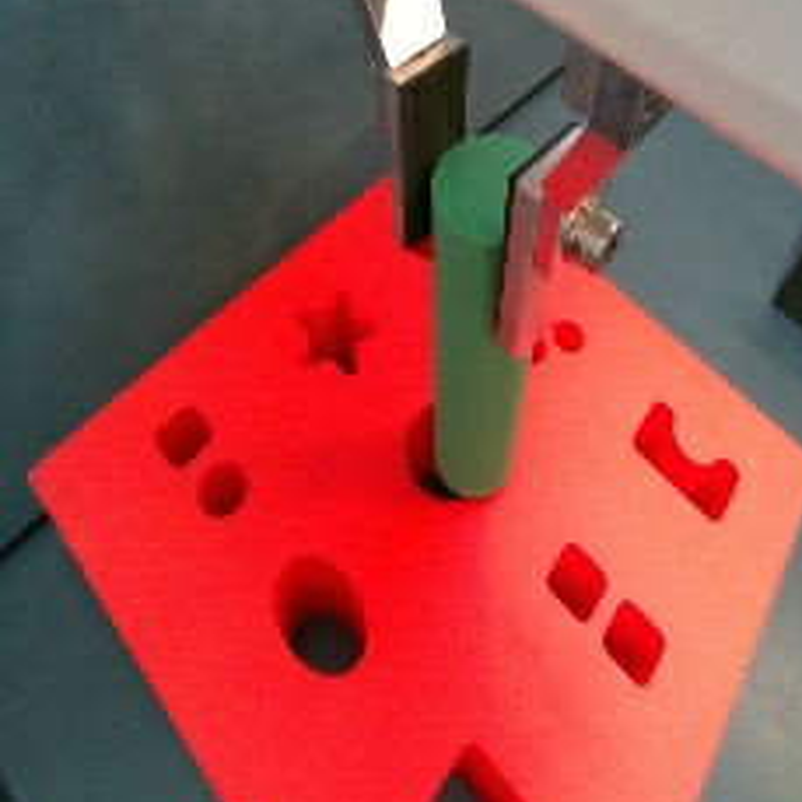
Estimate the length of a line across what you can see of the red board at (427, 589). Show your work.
True span ≈ 23.4 cm
Edges: (208, 775), (698, 362)
Span in pixels = sqrt((698 - 208)^2 + (775 - 362)^2) = 641 px
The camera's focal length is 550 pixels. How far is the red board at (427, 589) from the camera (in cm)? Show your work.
Distance = focal length * true span / span in pixels = 550 * 23.4 / 641 = 20.1 cm
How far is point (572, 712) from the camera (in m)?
0.184
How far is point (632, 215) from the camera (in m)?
0.380
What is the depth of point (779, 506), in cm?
22.8
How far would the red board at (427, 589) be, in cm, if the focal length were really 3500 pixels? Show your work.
Distance = focal length * true span / span in pixels = 3500 * 23.4 / 641 = 127.8 cm
